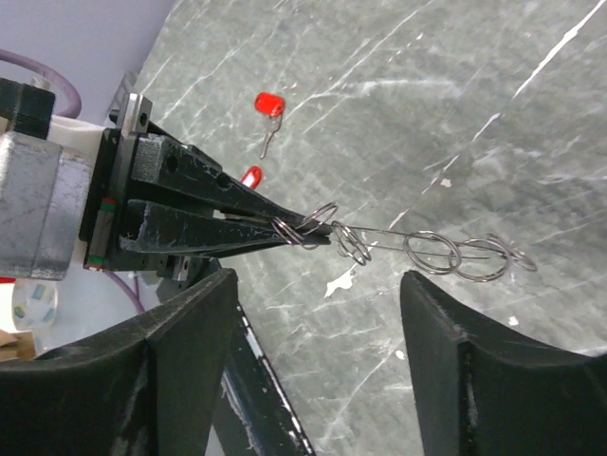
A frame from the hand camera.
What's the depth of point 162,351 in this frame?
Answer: Close to 8.7 centimeters.
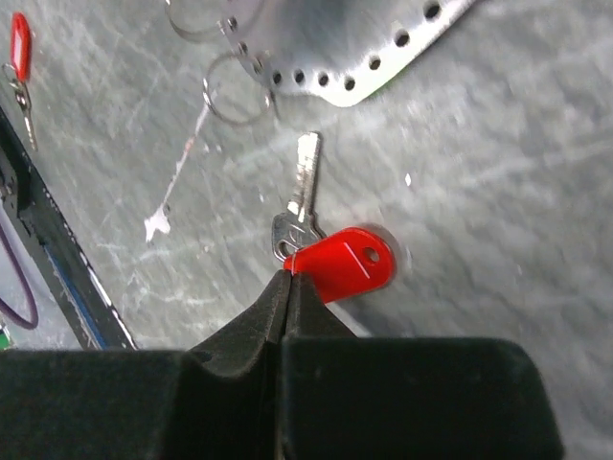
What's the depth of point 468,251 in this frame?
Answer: Close to 11.2 centimeters.
